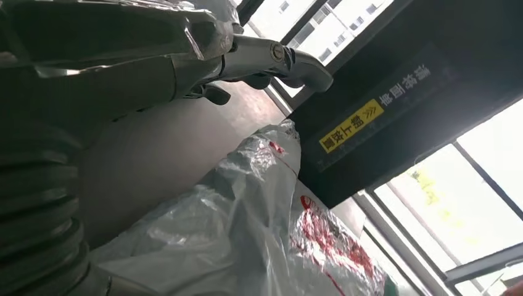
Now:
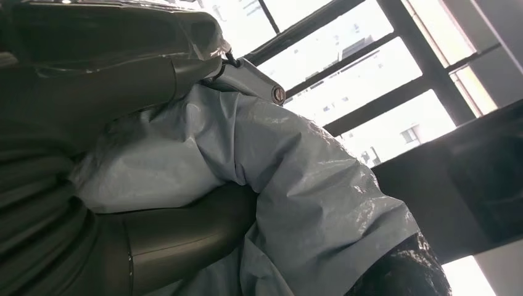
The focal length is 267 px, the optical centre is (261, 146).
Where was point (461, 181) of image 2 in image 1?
out of view
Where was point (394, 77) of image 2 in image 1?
out of view
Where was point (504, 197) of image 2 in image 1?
out of view
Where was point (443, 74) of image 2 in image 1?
out of view
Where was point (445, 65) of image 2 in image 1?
out of view
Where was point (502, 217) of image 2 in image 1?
out of view
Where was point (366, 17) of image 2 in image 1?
out of view
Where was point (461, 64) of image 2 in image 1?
out of view
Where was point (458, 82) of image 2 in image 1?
out of view
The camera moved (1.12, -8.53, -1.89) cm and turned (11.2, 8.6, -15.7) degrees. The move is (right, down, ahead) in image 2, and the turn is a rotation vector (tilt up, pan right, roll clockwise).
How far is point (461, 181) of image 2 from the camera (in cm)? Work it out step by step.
In image 1: out of view, so can't triangulate
Depth ≈ 29.9 cm
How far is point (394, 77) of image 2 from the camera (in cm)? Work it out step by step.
In image 1: out of view, so can't triangulate
Depth ≈ 274.9 cm
